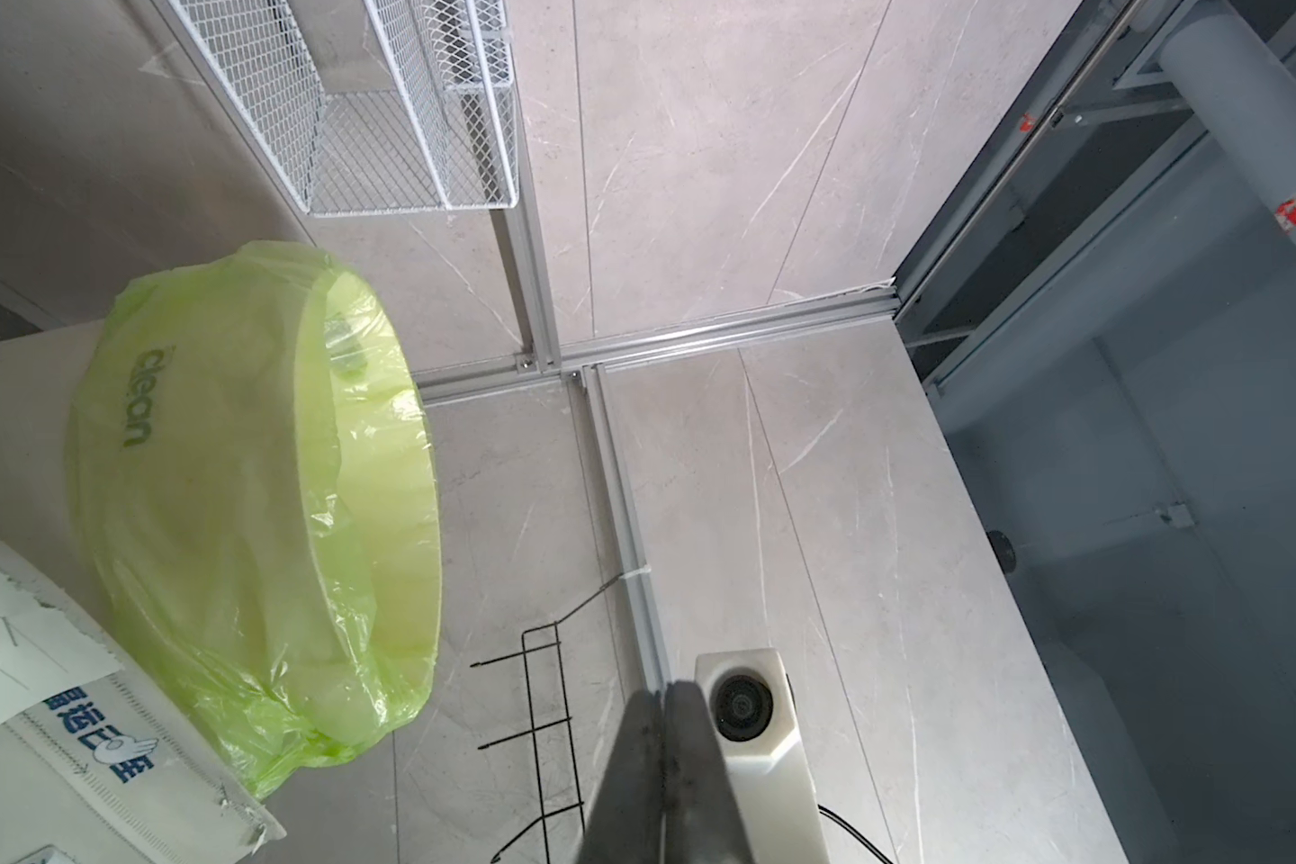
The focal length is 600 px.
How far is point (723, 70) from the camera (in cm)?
50.5
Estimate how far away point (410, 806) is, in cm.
64.0
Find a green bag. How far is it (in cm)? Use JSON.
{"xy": [248, 448], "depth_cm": 26.7}
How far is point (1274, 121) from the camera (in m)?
1.505
